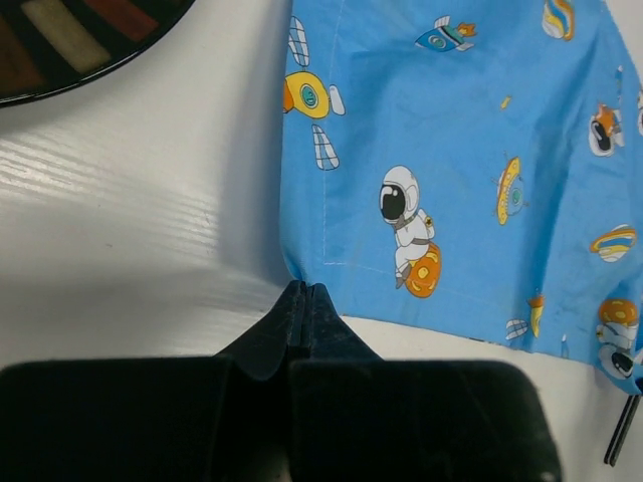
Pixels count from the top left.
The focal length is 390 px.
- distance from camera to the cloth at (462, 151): 25.8 centimeters.
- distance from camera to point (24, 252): 12.8 centimeters.
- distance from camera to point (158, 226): 15.3 centimeters.
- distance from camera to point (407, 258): 23.9 centimeters.
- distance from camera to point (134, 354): 15.0 centimeters.
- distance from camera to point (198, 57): 15.9 centimeters.
